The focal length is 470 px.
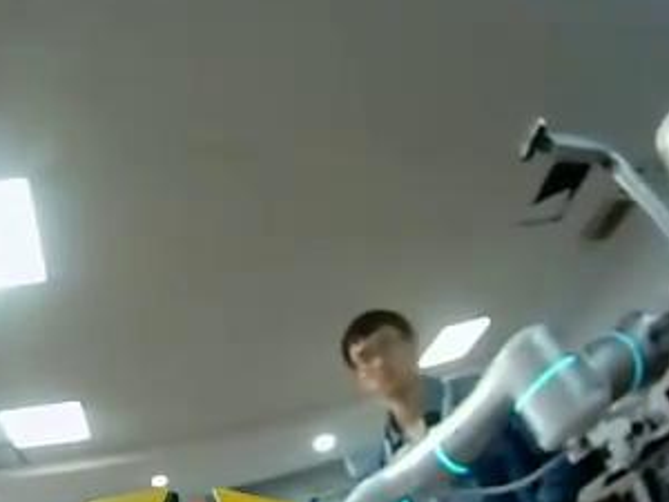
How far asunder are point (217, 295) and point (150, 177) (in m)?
0.916

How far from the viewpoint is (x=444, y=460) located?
0.735 meters

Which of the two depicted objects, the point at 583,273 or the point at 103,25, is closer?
the point at 103,25

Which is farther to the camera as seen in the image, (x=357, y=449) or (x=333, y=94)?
(x=357, y=449)

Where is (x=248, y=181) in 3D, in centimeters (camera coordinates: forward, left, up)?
(204.1, 36.9, 30.5)

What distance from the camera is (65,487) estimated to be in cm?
335.4

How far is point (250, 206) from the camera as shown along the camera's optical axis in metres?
2.155

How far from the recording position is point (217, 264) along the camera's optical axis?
7.632 ft

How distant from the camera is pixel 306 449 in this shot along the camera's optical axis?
503.1cm

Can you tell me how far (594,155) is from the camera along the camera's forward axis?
3.079 feet

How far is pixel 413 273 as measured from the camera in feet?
10.696

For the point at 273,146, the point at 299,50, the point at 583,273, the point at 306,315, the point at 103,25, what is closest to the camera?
the point at 103,25

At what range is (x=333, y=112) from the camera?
1975 millimetres

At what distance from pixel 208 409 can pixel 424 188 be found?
91.48 inches

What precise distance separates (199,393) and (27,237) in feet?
6.457

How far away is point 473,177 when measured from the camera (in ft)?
9.068

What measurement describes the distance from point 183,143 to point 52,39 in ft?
2.203

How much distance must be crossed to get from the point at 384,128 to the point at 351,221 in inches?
23.43

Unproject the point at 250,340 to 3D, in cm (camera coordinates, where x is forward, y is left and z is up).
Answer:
(297.5, 53.1, -57.5)

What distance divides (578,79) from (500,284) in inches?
81.77

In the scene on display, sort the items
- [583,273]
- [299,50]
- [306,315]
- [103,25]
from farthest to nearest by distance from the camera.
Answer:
[583,273], [306,315], [299,50], [103,25]

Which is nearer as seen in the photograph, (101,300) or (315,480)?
(101,300)

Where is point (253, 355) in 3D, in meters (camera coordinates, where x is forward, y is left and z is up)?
(3.128, 0.542, -0.714)
